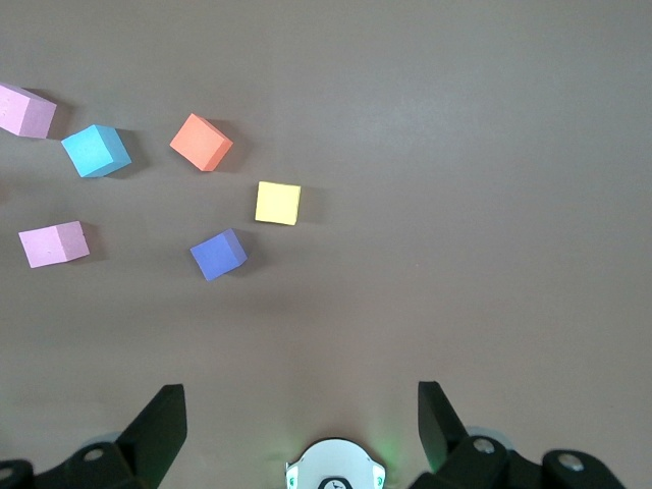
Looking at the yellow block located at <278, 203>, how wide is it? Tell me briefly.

About 6.4 cm, judging by the image.

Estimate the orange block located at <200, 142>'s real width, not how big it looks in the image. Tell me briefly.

About 7.6 cm.

